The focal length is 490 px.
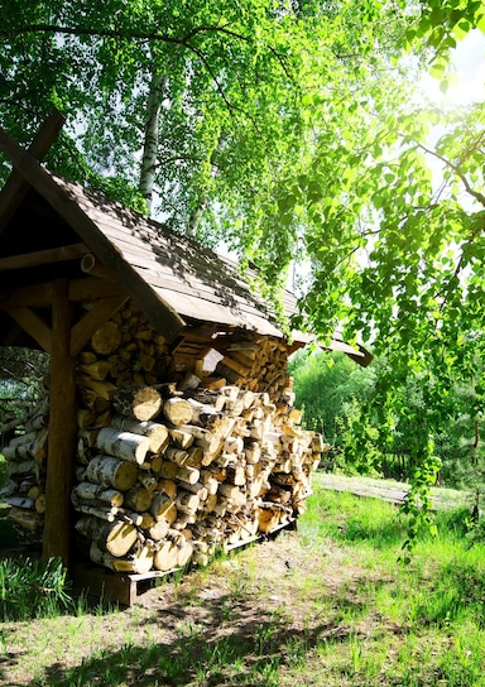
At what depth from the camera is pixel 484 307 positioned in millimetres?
3810

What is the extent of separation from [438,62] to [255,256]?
3160 mm

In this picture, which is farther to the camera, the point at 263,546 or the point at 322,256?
the point at 263,546

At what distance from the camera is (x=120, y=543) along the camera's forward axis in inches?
170

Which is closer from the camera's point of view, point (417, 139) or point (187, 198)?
point (417, 139)

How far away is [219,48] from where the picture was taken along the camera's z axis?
7.53 metres

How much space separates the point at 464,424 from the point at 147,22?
29.2ft

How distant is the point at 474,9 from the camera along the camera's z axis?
1839mm

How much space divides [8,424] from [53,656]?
3.05 metres

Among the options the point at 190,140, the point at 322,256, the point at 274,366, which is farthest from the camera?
the point at 190,140

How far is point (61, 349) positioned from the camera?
189 inches

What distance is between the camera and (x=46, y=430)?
524 centimetres

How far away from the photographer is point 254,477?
618 cm

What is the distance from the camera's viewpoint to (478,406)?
14.0 feet

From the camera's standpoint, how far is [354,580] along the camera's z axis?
541 centimetres

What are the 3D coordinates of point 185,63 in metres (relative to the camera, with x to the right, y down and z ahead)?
(-0.96, -4.68, 8.35)

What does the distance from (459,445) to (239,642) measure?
6956mm

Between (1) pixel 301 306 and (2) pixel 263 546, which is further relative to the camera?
(2) pixel 263 546

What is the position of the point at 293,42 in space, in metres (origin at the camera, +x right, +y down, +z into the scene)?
(0.68, -4.02, 6.66)

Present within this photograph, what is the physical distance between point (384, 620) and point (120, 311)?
12.6 ft

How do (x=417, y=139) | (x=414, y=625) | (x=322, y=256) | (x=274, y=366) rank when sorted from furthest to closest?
(x=274, y=366) → (x=414, y=625) → (x=322, y=256) → (x=417, y=139)

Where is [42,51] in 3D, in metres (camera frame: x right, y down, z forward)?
(-3.30, -4.81, 8.22)

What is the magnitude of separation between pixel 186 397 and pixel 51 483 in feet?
5.06
